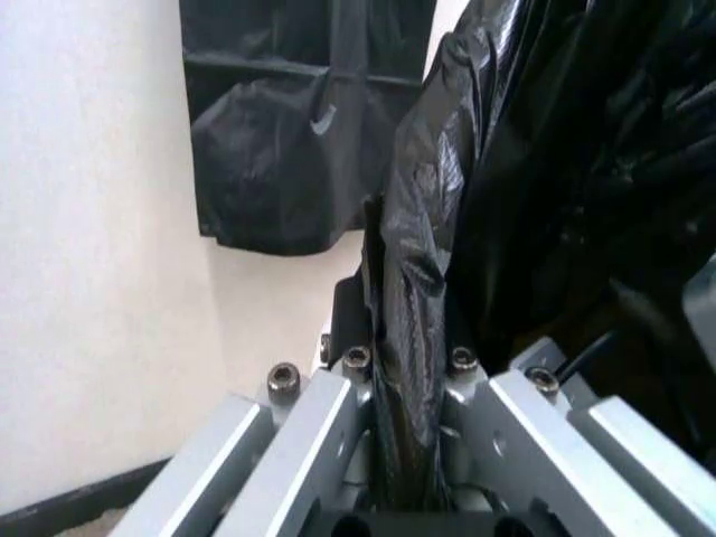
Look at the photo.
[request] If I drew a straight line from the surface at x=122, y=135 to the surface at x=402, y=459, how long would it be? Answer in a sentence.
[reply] The distance separating the surface at x=122, y=135 and the surface at x=402, y=459 is roughly 0.403 metres.
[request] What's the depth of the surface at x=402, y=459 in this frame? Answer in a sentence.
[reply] The camera is separated from the surface at x=402, y=459 by 0.086 metres.
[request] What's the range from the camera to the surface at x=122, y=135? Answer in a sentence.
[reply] The surface at x=122, y=135 has a depth from the camera of 0.369 metres.
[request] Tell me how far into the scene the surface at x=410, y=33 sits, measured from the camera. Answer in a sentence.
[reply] Looking through the camera, the surface at x=410, y=33 is about 0.419 metres away.
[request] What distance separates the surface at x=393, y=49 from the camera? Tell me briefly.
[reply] The surface at x=393, y=49 is at a depth of 0.415 metres.
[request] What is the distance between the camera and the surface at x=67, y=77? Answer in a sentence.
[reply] From where the picture was taken, the surface at x=67, y=77 is about 0.332 metres away.
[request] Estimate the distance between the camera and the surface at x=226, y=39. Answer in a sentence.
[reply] In camera coordinates, the surface at x=226, y=39 has a depth of 0.321 metres.
